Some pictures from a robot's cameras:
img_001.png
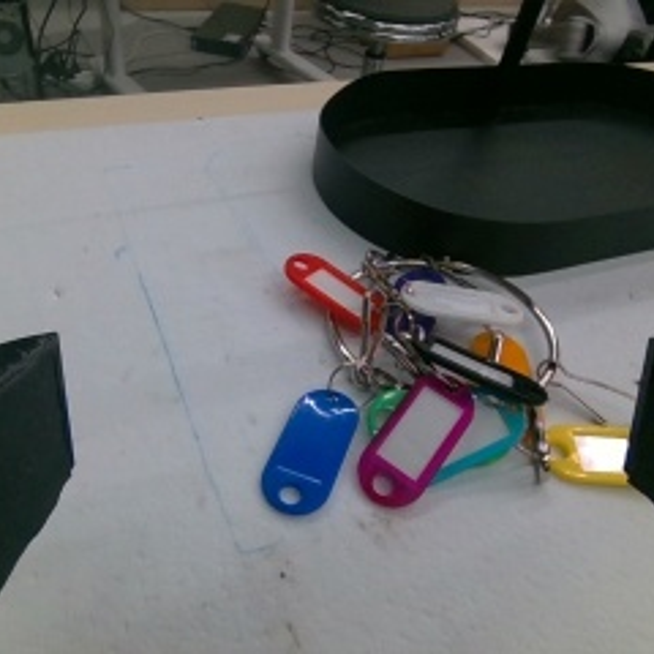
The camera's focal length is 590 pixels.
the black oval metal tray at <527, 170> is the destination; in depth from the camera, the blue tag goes farther
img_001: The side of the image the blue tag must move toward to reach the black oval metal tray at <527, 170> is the right.
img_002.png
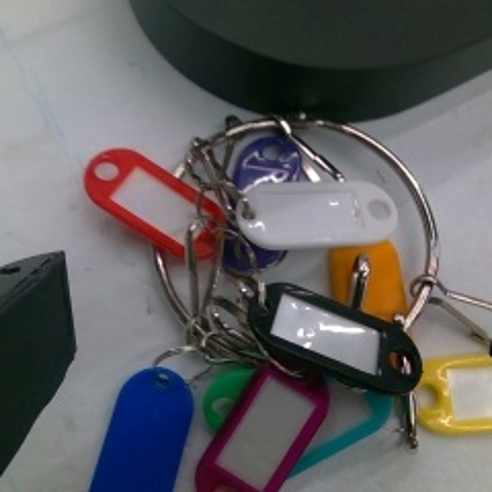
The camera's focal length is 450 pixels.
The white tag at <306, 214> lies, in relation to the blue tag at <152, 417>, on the right side of it in the image.
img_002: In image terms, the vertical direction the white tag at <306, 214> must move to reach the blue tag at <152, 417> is down.
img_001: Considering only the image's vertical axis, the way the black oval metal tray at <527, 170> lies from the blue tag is up.
